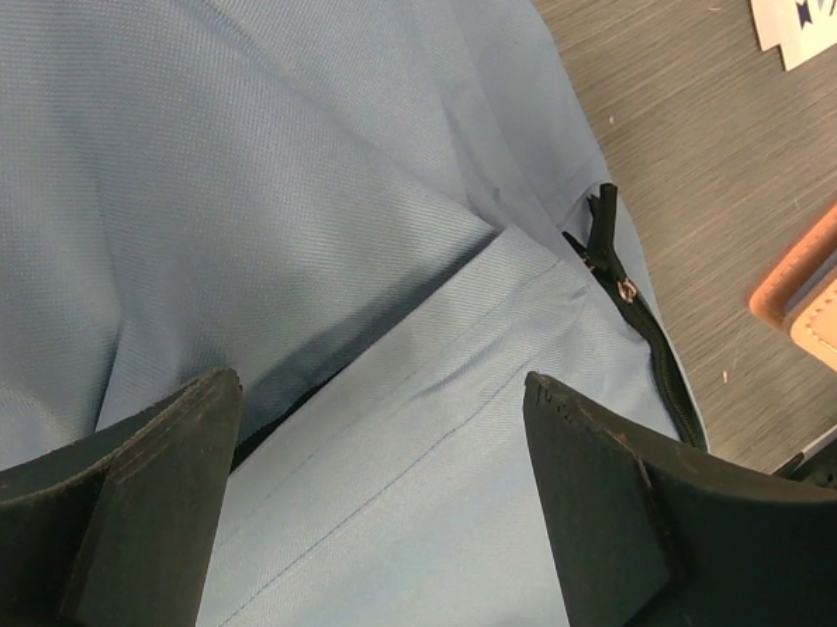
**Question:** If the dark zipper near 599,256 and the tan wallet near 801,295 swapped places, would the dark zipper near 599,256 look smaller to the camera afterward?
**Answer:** no

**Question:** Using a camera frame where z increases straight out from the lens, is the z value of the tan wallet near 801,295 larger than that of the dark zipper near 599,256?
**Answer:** no

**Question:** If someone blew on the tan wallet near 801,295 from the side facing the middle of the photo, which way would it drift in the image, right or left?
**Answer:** right

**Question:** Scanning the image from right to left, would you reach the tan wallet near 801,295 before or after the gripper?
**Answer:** before

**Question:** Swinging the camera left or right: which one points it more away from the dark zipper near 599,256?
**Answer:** left

